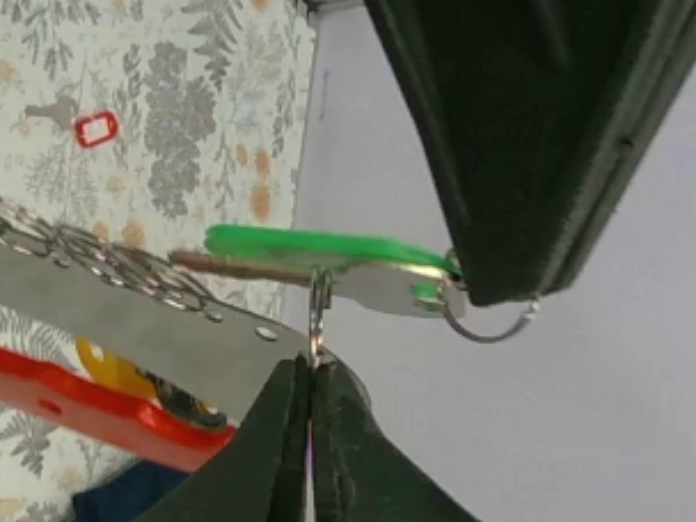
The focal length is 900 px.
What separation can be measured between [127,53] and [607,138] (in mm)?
651

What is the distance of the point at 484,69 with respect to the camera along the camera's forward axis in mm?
133

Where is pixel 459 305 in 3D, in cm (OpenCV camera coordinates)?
(1.7, 0.7, 14.3)

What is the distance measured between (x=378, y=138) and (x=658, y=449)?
42.4 centimetres

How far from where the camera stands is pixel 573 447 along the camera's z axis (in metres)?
0.79

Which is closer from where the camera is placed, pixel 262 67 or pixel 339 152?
pixel 262 67

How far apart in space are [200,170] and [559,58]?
70.4 centimetres

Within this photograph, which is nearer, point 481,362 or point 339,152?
point 481,362

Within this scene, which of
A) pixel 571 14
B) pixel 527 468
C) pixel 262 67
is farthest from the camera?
pixel 262 67

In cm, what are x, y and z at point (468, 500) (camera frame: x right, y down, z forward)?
(10.8, 21.6, 81.6)

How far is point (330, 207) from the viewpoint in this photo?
3.183 feet

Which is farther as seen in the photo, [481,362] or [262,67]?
[262,67]

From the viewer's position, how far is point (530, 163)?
13.1 centimetres

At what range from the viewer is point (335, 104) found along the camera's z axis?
3.301 feet

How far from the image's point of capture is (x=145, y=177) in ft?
2.42

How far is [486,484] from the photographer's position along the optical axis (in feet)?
2.67

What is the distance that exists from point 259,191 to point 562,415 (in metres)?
0.36

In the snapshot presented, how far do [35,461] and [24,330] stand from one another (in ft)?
0.31

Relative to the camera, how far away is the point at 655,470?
2.477ft

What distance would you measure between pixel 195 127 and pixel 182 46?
71 mm

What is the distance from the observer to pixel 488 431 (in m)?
0.82

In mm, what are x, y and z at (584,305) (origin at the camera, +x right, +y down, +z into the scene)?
(214, 40, 820)

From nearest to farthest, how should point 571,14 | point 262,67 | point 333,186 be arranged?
point 571,14, point 262,67, point 333,186
